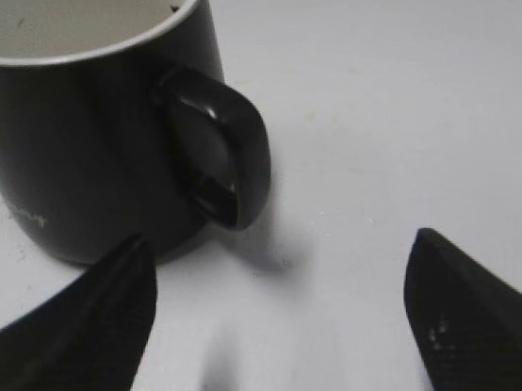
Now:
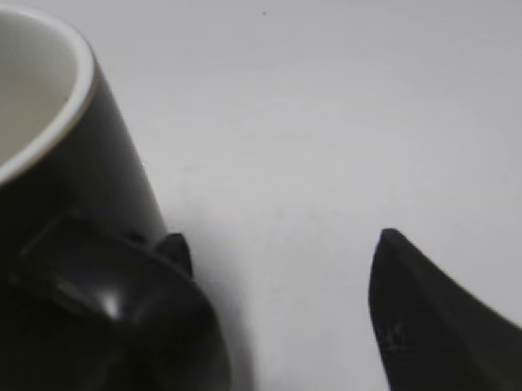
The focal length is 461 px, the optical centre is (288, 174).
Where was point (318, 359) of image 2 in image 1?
[335, 203]
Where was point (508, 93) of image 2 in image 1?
[507, 37]
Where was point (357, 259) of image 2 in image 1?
[369, 146]
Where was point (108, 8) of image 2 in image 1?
out of view
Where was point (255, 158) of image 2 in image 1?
[295, 75]
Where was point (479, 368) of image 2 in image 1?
on the gripper
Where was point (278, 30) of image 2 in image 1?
out of view
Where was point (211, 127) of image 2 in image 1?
[260, 51]
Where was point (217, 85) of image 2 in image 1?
[265, 19]
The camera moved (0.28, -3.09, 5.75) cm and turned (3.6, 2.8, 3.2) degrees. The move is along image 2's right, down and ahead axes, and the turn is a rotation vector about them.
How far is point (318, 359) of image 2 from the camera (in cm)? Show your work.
In image 1: (335, 203)
Lens distortion: small
Without the rotation = (335, 203) rotated by (-3.6, -2.8, -3.2) degrees = (315, 230)
Disparity in y = 230 - 359 = -129 px
Pixels from centre = 230 - 174 = 56 px
Depth = (focal length * move down - pixels from centre * move ahead) / disparity = (461 * (-3.09) - 56 * 5.75) / (-129) = (-1424.49 - 322) / (-129) = -1746.49 / (-129) = 13.5 cm
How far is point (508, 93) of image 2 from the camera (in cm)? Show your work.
In image 1: (507, 37)
Lens distortion: small
Without the rotation = (507, 37) rotated by (-3.6, -2.8, -3.2) degrees = (470, 60)
Disparity in x = 470 - 508 = -38 px
Pixels from centre = 470 - 288 = 182 px
Depth = (focal length * move right - pixels from centre * move ahead) / disparity = (461 * 0.28 - 182 * 5.75) / (-38) = (129.08 - 1046.5) / (-38) = -917.42 / (-38) = 24.1 cm
